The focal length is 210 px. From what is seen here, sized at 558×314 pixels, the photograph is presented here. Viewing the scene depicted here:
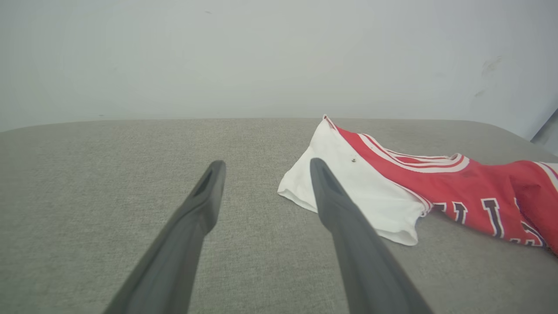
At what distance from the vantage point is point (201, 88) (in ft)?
1.656

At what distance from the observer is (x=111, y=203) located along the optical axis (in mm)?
205

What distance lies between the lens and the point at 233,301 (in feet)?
0.491

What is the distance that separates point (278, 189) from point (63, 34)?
0.524 meters

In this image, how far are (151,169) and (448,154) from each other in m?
0.433

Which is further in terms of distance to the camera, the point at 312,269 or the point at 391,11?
the point at 391,11

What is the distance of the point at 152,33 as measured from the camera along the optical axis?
425 millimetres

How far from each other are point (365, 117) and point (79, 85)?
0.723 m

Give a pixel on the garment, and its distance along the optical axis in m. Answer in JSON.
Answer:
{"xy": [418, 182], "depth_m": 0.245}

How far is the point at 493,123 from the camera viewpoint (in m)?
0.782

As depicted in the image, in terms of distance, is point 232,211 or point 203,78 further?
point 203,78

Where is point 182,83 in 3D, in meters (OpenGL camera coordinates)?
(-0.220, 0.155, -0.491)

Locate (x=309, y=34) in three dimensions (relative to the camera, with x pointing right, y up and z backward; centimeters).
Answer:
(7.3, 26.4, -48.1)

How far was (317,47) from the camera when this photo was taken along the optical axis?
50.0cm

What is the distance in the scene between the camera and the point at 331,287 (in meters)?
0.163

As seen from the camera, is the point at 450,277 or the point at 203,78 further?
the point at 203,78

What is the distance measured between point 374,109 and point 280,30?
0.352m

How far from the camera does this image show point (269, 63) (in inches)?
19.74
